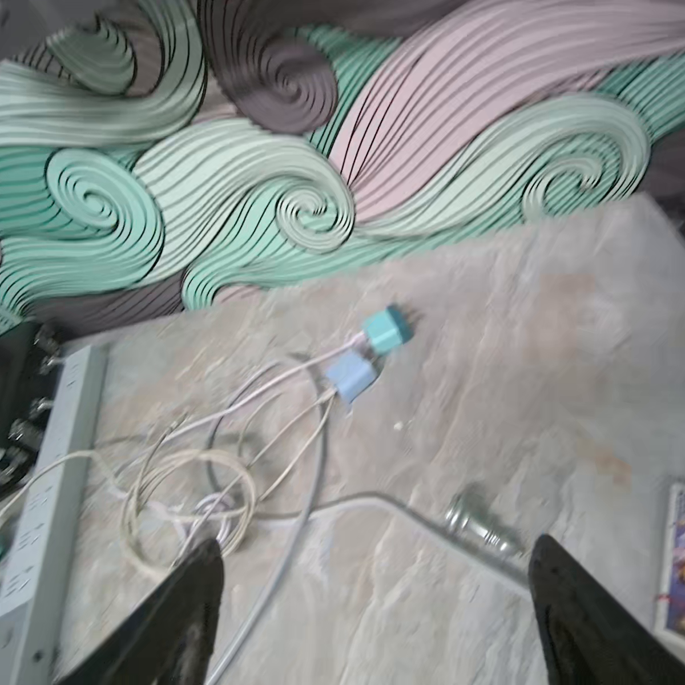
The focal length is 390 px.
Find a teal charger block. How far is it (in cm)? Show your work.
Position in the image: (385, 326)
Edges: (368, 340), (405, 319)
Span in pixels = sqrt((405 - 368)**2 + (340 - 319)**2) = 43 px
True span ~ 4.8 cm
Distance from the camera = focal length * true span / span in pixels = 390 * 4.8 / 43 = 43.5 cm
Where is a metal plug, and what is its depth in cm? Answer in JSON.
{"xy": [469, 517], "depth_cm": 30.5}
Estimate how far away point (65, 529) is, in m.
0.41
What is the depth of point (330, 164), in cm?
47.3
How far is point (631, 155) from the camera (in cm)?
44.6
